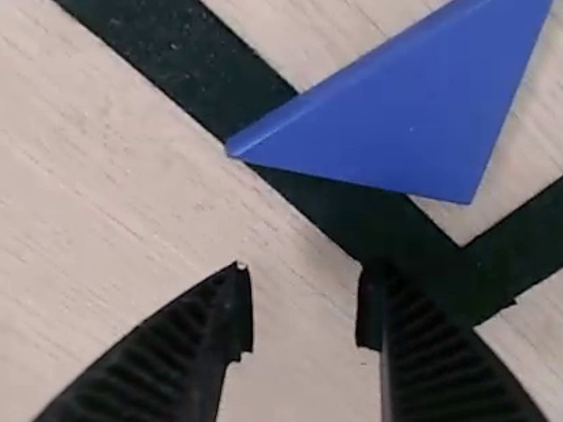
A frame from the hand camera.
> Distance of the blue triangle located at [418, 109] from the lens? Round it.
11 centimeters.
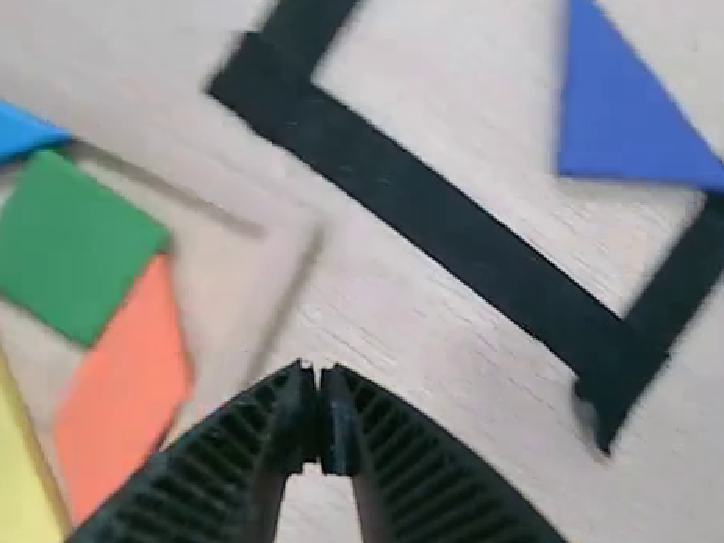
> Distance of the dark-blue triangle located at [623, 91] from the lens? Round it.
18 centimeters.
